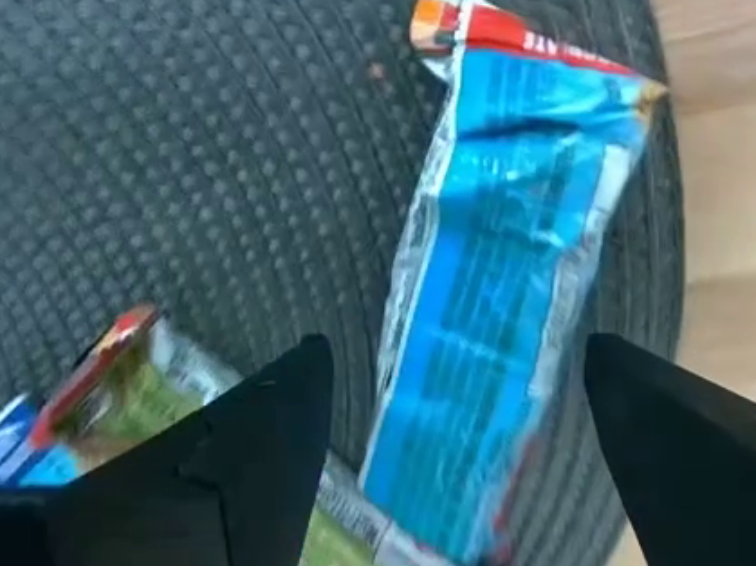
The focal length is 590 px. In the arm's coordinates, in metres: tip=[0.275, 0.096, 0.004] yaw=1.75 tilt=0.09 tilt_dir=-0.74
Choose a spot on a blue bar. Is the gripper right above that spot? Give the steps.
Blue bar: pixel (520, 321)
Spot straight below the gripper: (474, 368)
Gap right in the picture ≈ 0.007 m
Gap up in the picture ≈ 0.014 m
Picture right, in the arm's axes = (cos(yaw), sin(yaw)) = (cos(1.75), sin(1.75)) = (-0.178, 0.984)
Picture up, in the arm's axes = (-sin(yaw), cos(yaw)) = (-0.984, -0.178)
Move = gap right × picture right + gap up × picture up = 0.007 × (-0.178, 0.984) + 0.014 × (-0.984, -0.178) = (-0.015, 0.004) m
New position = tip + move = (0.275, 0.096) + (-0.015, 0.004) = (0.260, 0.100) m
Distance to move = √((-0.015)² + 0.004²) = 0.016 m
Lined up (within 0.02 m)? 0.016 < 0.02, so yes
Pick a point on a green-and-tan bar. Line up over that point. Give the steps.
Green-and-tan bar: pixel (139, 415)
Spot straight below the gripper: (474, 368)
Gap right in the picture ≈ -0.066 m
Gap up in the picture ≈ -0.012 m
Picture right, in the arm's axes = (cos(yaw), sin(yaw)) = (cos(1.75), sin(1.75)) = (-0.178, 0.984)
Picture up, in the arm's axes = (-sin(yaw), cos(yaw)) = (-0.984, -0.178)
Move = gap right × picture right + gap up × picture up = -0.066 × (-0.178, 0.984) + (-0.012) × (-0.984, -0.178) = (0.024, -0.063) m
New position = tip + move = (0.275, 0.096) + (0.024, -0.063) = (0.299, 0.033) m
Distance to move = √(0.024² + (-0.063)²) = 0.067 m
Lined up before moving (within 0.02 m)? 0.067 ≥ 0.02, so no
